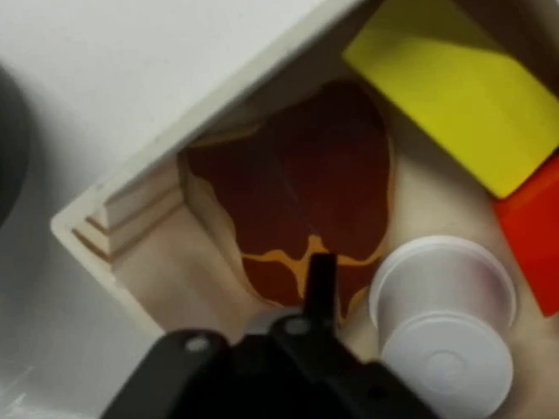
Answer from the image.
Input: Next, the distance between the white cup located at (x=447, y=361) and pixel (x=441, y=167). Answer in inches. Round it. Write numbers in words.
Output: two inches
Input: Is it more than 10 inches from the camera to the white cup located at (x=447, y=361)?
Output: nope
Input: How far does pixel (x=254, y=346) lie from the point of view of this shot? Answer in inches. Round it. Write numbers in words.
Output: five inches
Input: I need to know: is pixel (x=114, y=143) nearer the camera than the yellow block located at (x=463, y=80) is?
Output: nope
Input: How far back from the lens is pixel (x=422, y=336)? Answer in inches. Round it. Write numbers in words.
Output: six inches
